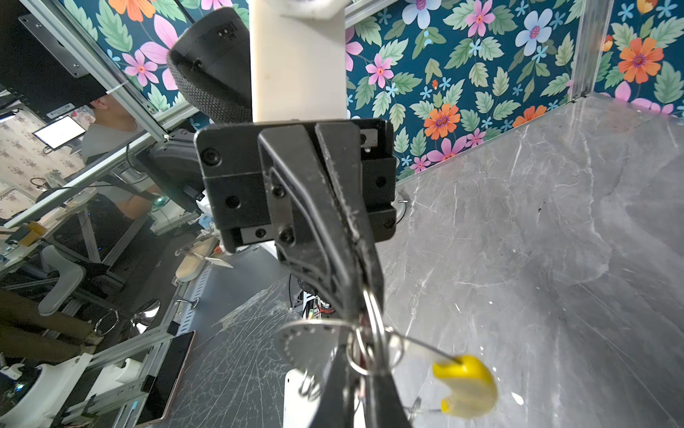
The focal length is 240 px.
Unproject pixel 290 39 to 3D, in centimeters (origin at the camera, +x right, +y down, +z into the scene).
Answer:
(-3.0, -6.9, 10.6)

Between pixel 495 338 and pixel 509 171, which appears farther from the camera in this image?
pixel 509 171

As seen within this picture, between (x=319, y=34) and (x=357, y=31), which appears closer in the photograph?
(x=319, y=34)

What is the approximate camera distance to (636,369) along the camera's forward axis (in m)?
0.28

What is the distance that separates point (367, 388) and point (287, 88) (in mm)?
116

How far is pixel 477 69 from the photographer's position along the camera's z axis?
613 mm

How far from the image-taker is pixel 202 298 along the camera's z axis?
677mm

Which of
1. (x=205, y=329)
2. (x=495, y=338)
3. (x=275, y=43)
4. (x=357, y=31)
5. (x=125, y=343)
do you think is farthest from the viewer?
(x=125, y=343)

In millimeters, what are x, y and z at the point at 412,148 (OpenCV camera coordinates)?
(161, -161, 715)

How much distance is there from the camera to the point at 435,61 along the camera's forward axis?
0.59 m

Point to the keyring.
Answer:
(464, 382)

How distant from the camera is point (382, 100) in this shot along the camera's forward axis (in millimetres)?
625

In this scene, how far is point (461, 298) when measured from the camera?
414mm

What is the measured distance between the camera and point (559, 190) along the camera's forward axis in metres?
0.47

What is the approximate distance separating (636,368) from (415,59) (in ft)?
2.04

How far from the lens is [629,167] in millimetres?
450

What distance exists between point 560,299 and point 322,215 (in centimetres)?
44.1

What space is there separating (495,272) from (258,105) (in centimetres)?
44.6
